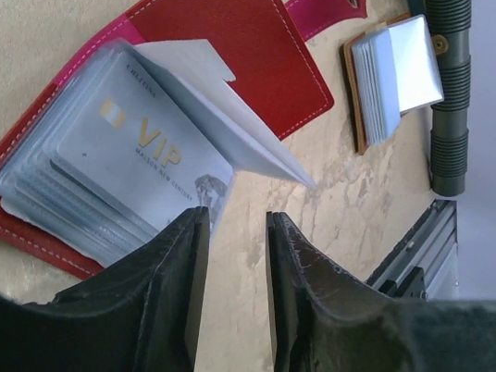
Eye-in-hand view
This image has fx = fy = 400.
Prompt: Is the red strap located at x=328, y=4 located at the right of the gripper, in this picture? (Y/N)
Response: Y

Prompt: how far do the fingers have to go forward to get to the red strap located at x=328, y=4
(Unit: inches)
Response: approximately 4.1 in

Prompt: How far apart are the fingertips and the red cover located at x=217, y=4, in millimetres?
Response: approximately 90 mm

